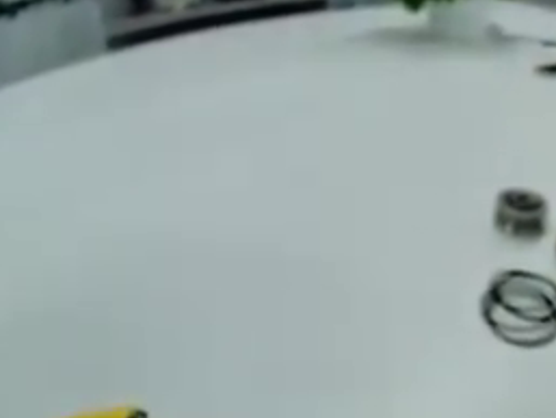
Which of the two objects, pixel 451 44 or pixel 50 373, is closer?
pixel 50 373

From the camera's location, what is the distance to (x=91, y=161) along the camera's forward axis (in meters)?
0.487

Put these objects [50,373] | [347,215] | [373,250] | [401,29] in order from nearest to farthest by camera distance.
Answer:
[50,373], [373,250], [347,215], [401,29]

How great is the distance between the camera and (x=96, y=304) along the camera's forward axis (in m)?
0.286

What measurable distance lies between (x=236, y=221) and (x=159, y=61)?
2.153ft

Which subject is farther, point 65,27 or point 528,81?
point 65,27

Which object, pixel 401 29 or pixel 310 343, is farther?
pixel 401 29

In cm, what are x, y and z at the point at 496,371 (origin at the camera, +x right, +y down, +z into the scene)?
(10.7, 8.5, 20.5)

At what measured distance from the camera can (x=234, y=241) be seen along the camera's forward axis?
0.331 meters

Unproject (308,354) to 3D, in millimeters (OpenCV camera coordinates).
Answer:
(14, 76, 236)

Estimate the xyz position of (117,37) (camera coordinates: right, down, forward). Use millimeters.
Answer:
(-978, -953, 2447)

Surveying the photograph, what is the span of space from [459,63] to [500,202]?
509mm

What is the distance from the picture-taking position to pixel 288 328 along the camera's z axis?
25.3 centimetres

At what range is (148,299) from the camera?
28.5 cm

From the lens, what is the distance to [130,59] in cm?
95.5

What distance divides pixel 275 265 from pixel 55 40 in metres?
1.132

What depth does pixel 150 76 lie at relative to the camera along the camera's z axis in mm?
784

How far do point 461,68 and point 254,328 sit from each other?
2.056 feet

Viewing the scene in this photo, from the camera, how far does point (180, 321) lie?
266mm

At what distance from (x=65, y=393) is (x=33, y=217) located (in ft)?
0.720

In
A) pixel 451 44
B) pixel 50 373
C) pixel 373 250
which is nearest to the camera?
pixel 50 373

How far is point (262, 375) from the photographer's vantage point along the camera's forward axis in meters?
0.227

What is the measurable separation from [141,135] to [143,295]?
29.5 cm
